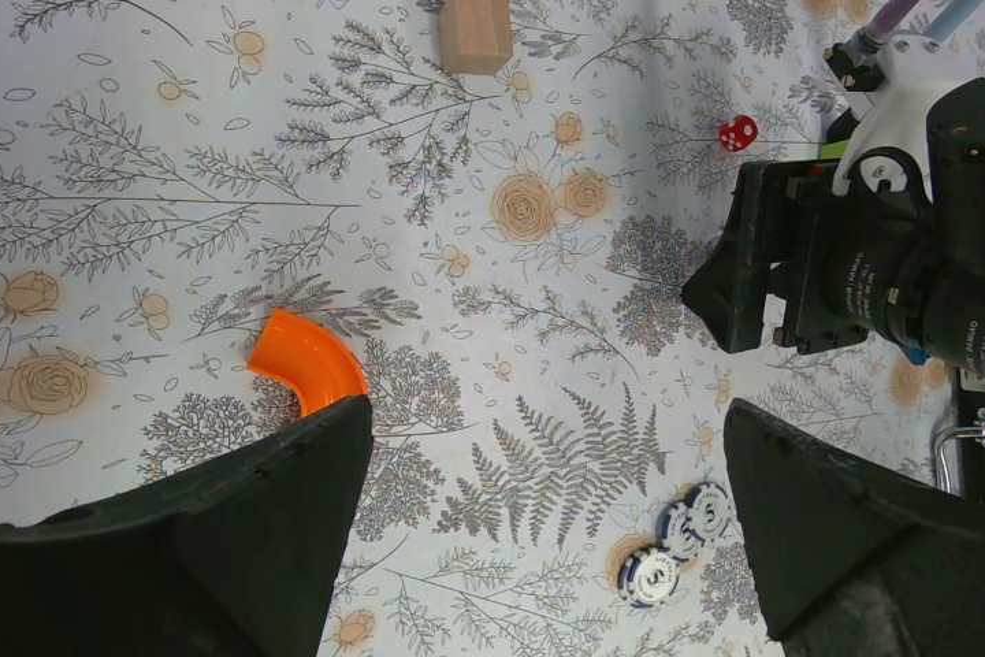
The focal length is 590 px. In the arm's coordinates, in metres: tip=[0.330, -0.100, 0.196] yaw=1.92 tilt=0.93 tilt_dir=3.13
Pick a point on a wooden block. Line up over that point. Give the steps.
Wooden block: at (486, 44)
Where the gripper would land: (400, 361)
Gap right in the picture ≈ 0.035 m
Gap up in the picture ≈ 0.161 m
Picture right, in the arm's axes = (cos(yaw), sin(yaw)) = (cos(1.92), sin(1.92)) = (-0.342, 0.940)
Picture up, in the arm's axes = (-sin(yaw), cos(yaw)) = (-0.940, -0.342)
Move = gap right × picture right + gap up × picture up = 0.035 × (-0.342, 0.940) + 0.161 × (-0.940, -0.342) = (-0.163, -0.022) m
Target = tip + move = (0.330, -0.100) + (-0.163, -0.022) = (0.167, -0.122) m
Distance to move = √((-0.163)² + (-0.022)²) = 0.164 m
Lined up to begin with (within 0.02 m)? 0.164 ≥ 0.02, so no
